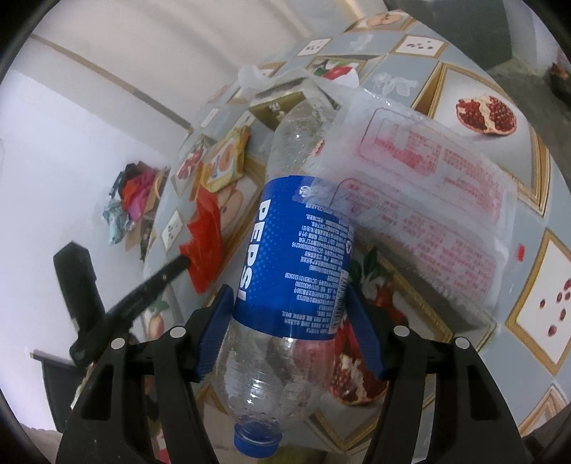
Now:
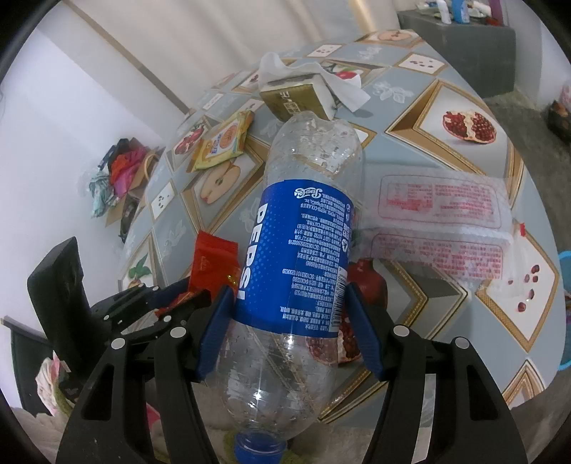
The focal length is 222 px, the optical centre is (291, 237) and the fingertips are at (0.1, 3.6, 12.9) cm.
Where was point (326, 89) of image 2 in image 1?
[319, 93]
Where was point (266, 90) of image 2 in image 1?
[255, 105]
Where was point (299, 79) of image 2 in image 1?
[287, 87]
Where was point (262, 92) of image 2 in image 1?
[251, 108]
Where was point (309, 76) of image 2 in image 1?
[297, 81]
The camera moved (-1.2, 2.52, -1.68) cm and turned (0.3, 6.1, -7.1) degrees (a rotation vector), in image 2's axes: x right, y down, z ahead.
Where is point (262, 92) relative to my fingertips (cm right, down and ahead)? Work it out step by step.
Match in image 1: (251, 108)
Lens distortion: too large to triangulate
Depth ≈ 20.6 cm
Right of the camera ≈ -3.2 cm
Down from the camera ≈ -16.0 cm
From the fingertips = (right, down, depth) - fingertips = (-3.2, -16.0, 20.6) - (0.1, 3.6, 12.9) = (-3.3, -19.6, 7.7) cm
Between the fingers? no
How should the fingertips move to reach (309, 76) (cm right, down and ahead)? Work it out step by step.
Match in image 1: (297, 81)
Lens distortion: large, but it mostly cancels out here
Without the rotation = (297, 81) rotated by (-0.3, -6.1, 7.1) degrees = (293, 83)
Disparity in x = 293 - 309 = -16 px
Pixels from centre = 293 - 291 = 2 px
Depth = (focal length · move right - pixels from centre · move ahead) / disparity = (222 · (-1.2) - 2 · (-1.68)) / (-16) = (-266.4 - (-3.36)) / (-16) = -263.04 / (-16) = 16.4 cm
Right of the camera ≈ 1.6 cm
Down from the camera ≈ -14.9 cm
From the fingertips = (right, down, depth) - fingertips = (1.6, -14.9, 16.4) - (0.1, 3.6, 12.9) = (1.5, -18.5, 3.5) cm
Between the fingers? no
